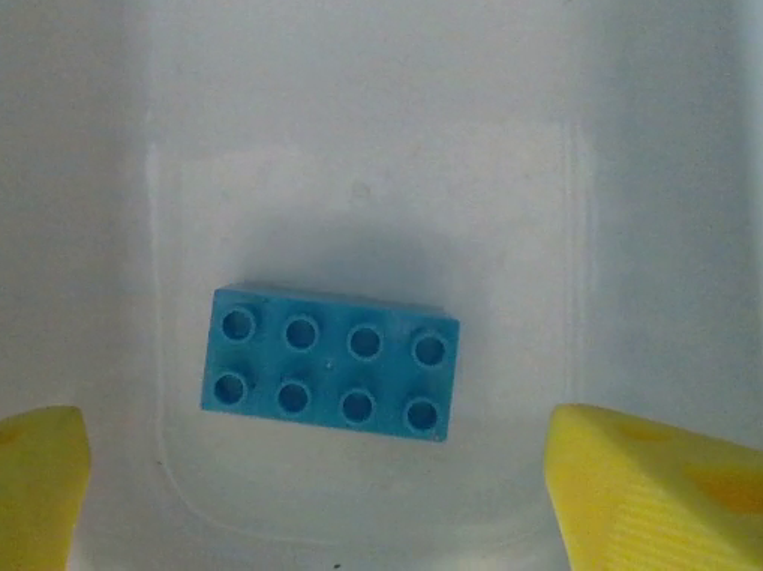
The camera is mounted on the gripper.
What's the distance from my viewpoint to the blue eight-stud brick?
A. 701 millimetres B. 71 millimetres C. 152 millimetres D. 326 millimetres
C
What's the distance from my viewpoint to the white tray?
A. 114 millimetres B. 172 millimetres
B
What's the grasp width for the blue eight-stud brick?
A. 34 millimetres B. 52 millimetres C. 22 millimetres
A
What's the real length of the blue eight-stud brick, longest dimension?
A. 63 millimetres B. 30 millimetres C. 288 millimetres D. 135 millimetres
A
